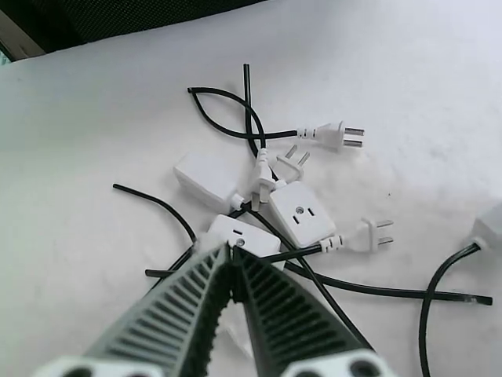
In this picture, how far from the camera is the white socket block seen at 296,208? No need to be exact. approx. 23 cm
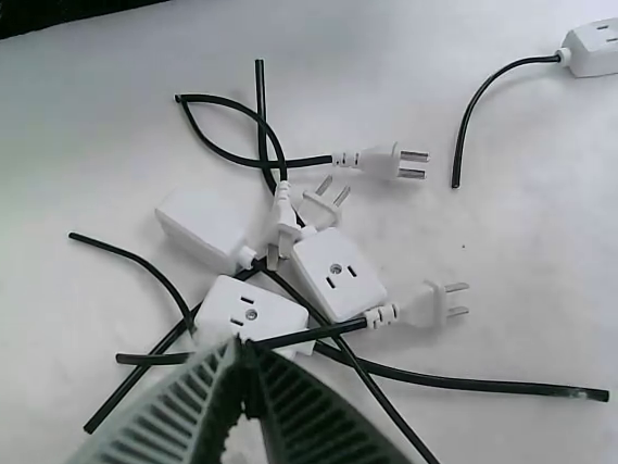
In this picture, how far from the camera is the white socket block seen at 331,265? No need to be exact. approx. 22 cm
